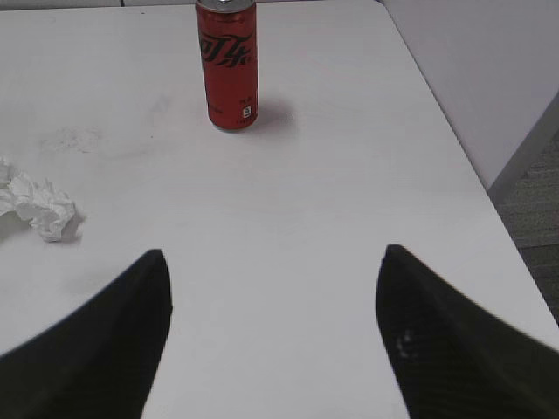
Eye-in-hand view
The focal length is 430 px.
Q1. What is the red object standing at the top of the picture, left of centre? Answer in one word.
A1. Can

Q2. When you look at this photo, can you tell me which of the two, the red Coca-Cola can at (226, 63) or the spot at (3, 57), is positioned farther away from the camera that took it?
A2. The spot at (3, 57)

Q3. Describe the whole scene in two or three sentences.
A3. A red can with black lettering stands on a white tabletop, with a crumpled white piece of material lying near the left edge. Two dark, blurry gripper fingers reach in from the bottom corners. A grey panel and a dark floor are visible beyond the table on the right.

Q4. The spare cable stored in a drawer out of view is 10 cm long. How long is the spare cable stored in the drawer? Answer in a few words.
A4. 10 cm

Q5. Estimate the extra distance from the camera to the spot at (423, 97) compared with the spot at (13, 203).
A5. About 16.4 cm

